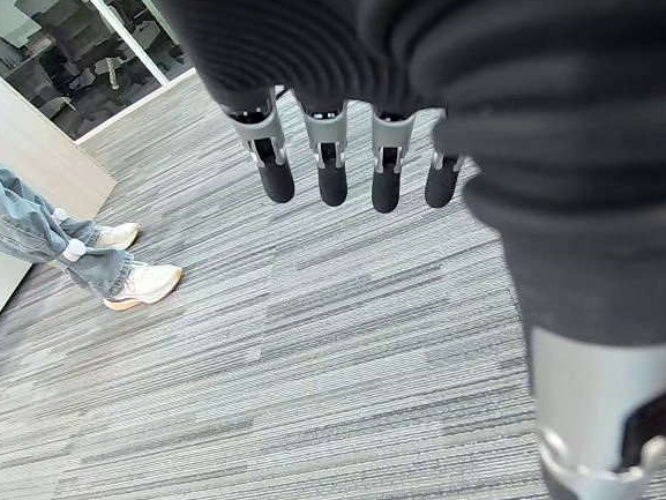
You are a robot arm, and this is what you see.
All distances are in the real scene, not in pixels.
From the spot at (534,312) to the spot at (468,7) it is 2.0 in.
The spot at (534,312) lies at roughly 2.5 in from the camera.
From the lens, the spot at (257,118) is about 4.7 in away.
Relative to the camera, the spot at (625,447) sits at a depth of 2.4 in.
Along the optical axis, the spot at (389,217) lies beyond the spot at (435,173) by 20.0 in.
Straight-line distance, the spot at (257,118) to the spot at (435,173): 3.2 in.
